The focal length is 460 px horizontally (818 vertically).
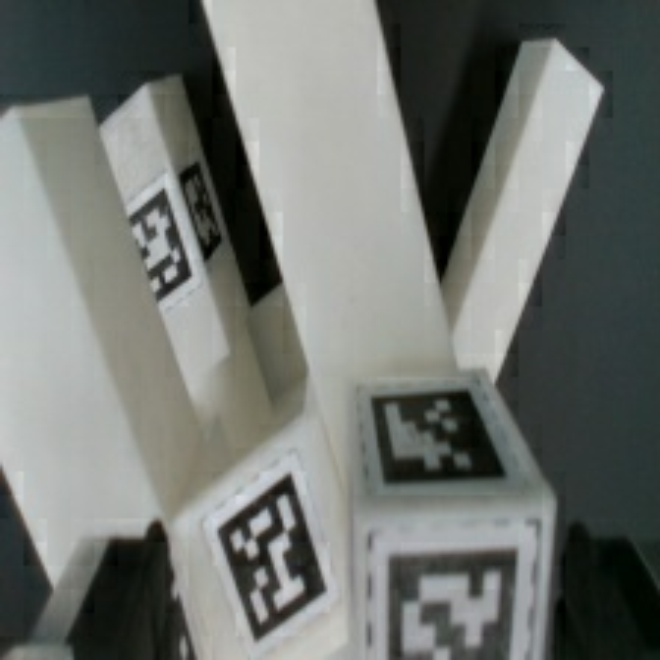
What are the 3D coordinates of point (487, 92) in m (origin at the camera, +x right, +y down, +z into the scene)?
(0.061, -0.052, 0.187)

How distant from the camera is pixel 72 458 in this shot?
4.05 inches

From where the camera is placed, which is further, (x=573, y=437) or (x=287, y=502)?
(x=573, y=437)

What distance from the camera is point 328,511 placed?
0.11 m

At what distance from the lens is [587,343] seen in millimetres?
205

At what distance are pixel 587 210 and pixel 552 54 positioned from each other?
5.6cm

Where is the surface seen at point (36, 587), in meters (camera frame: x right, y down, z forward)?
(-0.143, 0.071, 0.224)

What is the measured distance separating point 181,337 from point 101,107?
0.08 m

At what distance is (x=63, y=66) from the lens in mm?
185

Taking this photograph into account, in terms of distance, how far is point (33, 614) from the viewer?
0.744ft

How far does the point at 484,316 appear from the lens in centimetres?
17.3

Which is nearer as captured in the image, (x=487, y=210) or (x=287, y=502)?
(x=287, y=502)

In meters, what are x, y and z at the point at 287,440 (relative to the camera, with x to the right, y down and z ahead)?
(-0.011, 0.015, 0.104)

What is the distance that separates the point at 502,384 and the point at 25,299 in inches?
7.05

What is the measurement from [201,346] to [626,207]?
17.3cm

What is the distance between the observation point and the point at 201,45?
18.4 cm

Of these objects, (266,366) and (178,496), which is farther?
(266,366)

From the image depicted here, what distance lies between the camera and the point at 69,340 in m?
0.10

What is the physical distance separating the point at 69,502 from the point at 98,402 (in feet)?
0.05

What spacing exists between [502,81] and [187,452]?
0.470 ft

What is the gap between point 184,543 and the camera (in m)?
0.11

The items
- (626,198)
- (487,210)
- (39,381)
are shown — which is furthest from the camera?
(626,198)

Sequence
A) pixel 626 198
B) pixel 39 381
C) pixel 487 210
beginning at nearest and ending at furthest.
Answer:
pixel 39 381 → pixel 487 210 → pixel 626 198
